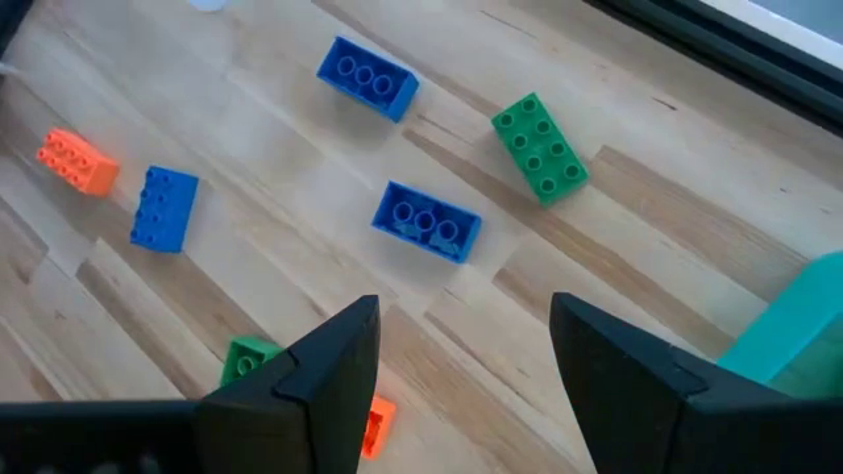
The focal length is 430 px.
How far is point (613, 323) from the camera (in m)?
0.086
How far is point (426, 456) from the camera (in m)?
0.285
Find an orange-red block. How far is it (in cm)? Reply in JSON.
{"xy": [382, 414], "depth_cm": 27.7}
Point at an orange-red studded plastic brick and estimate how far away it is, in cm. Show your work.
Position in the image: (86, 169)
Endpoints: (44, 140), (111, 185)
Apparent span = sqrt((111 - 44)^2 + (185 - 140)^2) = 81 px
True span ≈ 6.7 cm
Distance from the camera = focal length * true span / apparent span = 430 * 6.7 / 81 = 35.6 cm
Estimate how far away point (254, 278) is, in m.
0.326
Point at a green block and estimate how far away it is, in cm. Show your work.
Position in the image: (551, 166)
Endpoints: (512, 105), (568, 193)
Apparent span = sqrt((568 - 512)^2 + (193 - 105)^2) = 104 px
True span ≈ 6.5 cm
Distance from the camera = focal length * true span / apparent span = 430 * 6.5 / 104 = 26.9 cm
